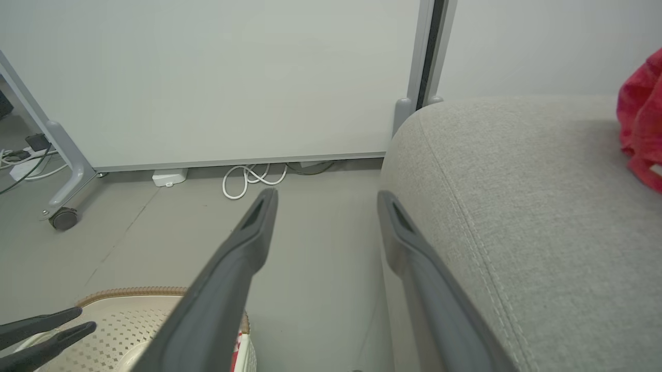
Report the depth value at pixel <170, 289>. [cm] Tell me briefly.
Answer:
Roughly 35.9 centimeters.
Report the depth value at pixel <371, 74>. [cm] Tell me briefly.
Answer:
Roughly 58.6 centimeters.
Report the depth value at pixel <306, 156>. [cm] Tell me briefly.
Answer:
Roughly 73.4 centimeters.
